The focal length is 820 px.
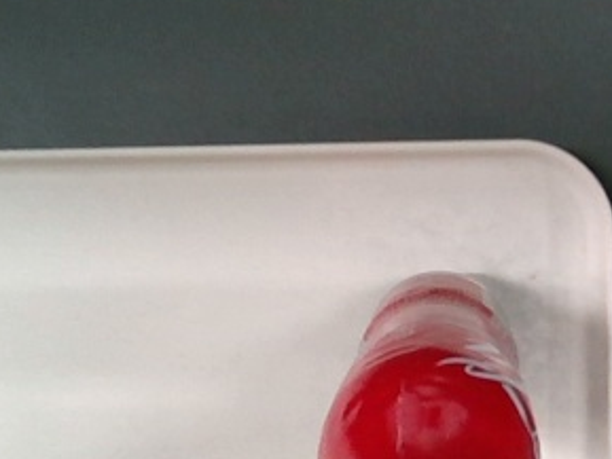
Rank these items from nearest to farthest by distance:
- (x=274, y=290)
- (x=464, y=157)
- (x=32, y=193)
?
1. (x=464, y=157)
2. (x=274, y=290)
3. (x=32, y=193)

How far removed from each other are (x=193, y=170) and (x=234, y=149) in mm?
19

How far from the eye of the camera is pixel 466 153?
301 mm

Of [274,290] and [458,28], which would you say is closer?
[458,28]

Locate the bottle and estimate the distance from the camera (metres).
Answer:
[422,432], 0.161 metres

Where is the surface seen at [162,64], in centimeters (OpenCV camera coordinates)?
(-5.4, -6.4, 33.0)

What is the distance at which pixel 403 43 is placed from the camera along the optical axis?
0.307m

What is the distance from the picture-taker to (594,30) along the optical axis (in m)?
0.290

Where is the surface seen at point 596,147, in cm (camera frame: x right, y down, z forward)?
(10.7, -3.1, 29.1)

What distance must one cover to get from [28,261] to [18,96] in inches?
2.56

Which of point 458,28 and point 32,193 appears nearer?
point 458,28

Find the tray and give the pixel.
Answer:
[92,366]

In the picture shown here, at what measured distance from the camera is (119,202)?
0.336 m

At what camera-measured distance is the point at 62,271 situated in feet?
1.126

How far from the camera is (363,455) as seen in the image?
161mm

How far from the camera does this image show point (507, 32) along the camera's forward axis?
0.977 ft

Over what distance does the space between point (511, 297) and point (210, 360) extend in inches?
4.71

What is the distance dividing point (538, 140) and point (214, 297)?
139mm

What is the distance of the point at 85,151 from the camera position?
0.337m
